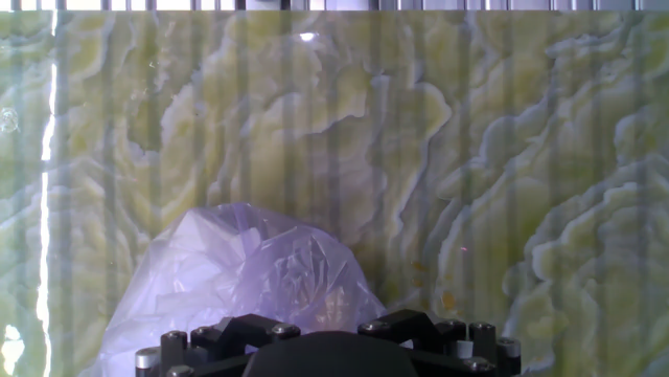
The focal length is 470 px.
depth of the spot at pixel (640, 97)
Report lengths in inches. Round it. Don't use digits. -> seventeen inches
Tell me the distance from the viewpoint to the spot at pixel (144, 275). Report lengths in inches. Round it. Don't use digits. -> fifteen inches
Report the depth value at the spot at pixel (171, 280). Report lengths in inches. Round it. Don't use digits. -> fourteen inches
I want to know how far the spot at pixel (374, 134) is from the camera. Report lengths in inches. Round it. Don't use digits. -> seventeen inches
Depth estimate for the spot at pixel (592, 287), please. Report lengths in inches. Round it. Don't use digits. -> seventeen inches
